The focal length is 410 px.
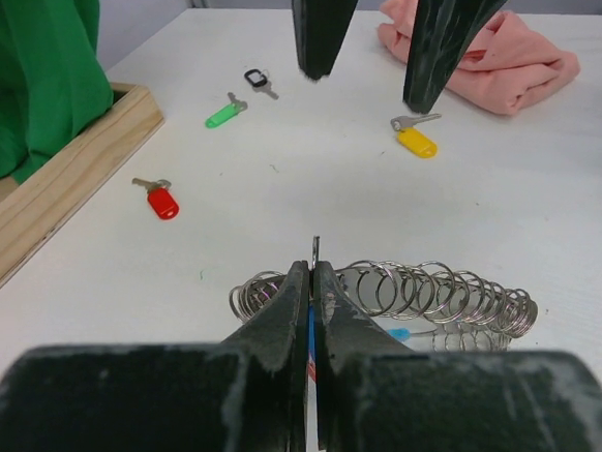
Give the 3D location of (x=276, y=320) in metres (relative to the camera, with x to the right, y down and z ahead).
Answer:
(-0.005, 0.021, 0.092)

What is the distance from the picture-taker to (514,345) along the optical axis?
0.26 m

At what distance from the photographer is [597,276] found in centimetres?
27.6

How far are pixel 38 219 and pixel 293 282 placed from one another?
379 mm

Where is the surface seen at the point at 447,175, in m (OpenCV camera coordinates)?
(0.135, -0.047, 0.365)

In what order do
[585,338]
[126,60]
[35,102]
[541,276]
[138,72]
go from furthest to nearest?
1. [126,60]
2. [138,72]
3. [35,102]
4. [541,276]
5. [585,338]

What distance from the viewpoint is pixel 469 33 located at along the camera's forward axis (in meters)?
0.11

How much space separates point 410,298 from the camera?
0.15 m

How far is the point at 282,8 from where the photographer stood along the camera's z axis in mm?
748

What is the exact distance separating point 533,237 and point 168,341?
0.29 metres

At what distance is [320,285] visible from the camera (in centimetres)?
11.7

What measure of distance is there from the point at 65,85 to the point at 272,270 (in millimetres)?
290

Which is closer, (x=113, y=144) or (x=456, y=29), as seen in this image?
(x=456, y=29)

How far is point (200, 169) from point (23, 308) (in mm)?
205

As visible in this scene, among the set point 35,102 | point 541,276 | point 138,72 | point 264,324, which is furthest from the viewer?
point 138,72

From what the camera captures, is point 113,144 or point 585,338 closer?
point 585,338

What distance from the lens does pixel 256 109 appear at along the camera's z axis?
497 millimetres

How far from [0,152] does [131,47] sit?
31.6cm

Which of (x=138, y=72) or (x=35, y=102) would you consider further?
(x=138, y=72)

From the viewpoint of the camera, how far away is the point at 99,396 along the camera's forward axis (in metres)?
0.03

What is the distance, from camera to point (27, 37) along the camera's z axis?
397 millimetres

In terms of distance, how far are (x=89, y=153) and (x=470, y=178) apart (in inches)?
15.18

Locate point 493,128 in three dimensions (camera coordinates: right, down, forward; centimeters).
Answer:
(19.3, -9.7, 39.2)
